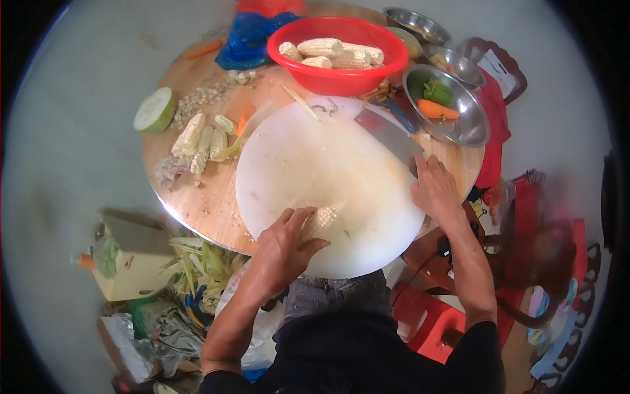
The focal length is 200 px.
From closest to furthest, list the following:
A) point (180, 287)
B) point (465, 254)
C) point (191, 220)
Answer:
point (465, 254)
point (191, 220)
point (180, 287)

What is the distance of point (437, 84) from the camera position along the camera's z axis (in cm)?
44.7

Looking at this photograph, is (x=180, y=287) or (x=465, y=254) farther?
(x=180, y=287)

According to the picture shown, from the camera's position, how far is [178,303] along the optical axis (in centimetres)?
73.6

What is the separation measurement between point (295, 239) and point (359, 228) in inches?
5.92

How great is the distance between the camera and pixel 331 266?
370 mm

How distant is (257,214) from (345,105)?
13.23 inches

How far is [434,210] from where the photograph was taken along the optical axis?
12.07 inches

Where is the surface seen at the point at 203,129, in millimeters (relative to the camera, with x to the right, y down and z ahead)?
(-251, -172, 418)

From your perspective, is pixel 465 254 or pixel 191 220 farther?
pixel 191 220

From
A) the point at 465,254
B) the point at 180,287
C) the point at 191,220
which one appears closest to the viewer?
the point at 465,254

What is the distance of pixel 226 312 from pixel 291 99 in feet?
1.76

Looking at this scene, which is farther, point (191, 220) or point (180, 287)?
point (180, 287)

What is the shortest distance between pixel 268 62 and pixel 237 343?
74.0 cm

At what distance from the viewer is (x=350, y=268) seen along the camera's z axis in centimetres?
36.8

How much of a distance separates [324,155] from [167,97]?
1.654ft

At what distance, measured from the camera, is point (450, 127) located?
0.47 metres

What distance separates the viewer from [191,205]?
0.44 metres

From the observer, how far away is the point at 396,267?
1.02 m

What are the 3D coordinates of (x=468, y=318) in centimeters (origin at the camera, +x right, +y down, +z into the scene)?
(32.3, 23.6, 25.5)

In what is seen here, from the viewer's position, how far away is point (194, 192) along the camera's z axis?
446 mm

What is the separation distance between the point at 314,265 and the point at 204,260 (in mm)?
629

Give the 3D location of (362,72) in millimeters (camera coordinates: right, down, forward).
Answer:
(131, -308, 401)
